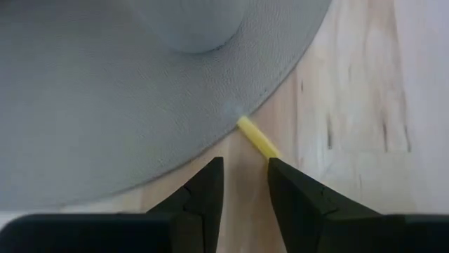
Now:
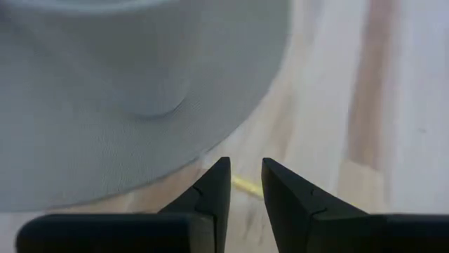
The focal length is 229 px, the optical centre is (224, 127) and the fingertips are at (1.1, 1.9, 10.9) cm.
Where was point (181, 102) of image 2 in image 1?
[238, 28]
